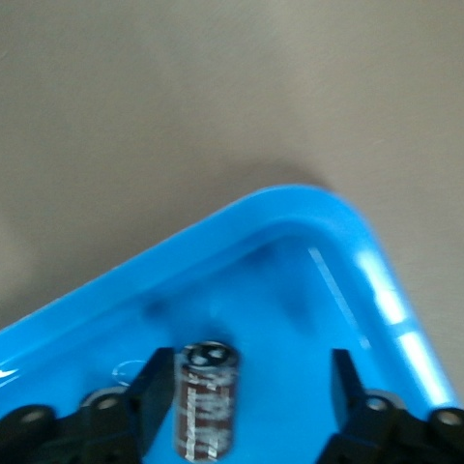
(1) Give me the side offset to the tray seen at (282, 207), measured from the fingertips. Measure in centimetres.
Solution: 1.3 cm to the right
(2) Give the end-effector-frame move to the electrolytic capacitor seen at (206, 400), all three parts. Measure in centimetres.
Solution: 1.8 cm to the left / 0.3 cm down / 1.4 cm back
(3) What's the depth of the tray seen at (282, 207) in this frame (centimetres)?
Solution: 13.7 cm
